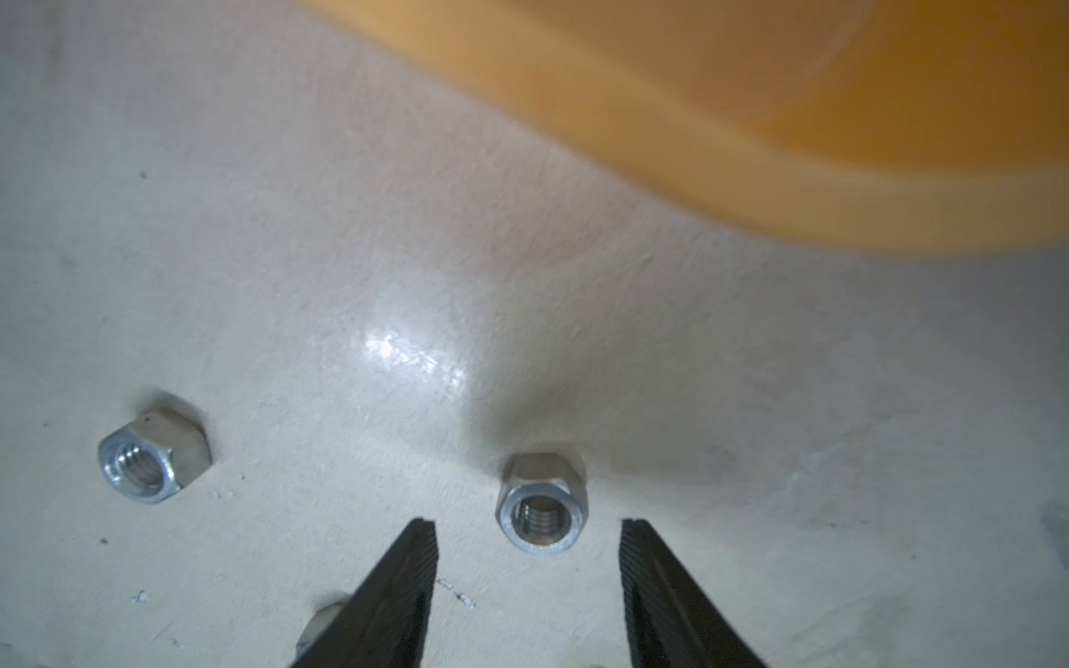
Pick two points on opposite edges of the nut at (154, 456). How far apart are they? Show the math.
Real size ≈ 2.4 cm
Edge pixels: (133, 421), (176, 492)
Apparent size = √((176 − 133)² + (492 − 421)²) = 83 px
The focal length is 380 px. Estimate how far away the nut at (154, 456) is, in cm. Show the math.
Distance = focal length × real size / apparent size = 380 × 2.4 / 83 = 11.0 cm
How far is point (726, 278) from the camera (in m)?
0.096
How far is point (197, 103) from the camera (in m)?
0.094
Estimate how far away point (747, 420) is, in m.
0.107
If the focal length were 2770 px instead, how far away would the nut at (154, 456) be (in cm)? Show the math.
Distance = focal length × real size / apparent size = 2770 × 2.4 / 83 = 80.1 cm
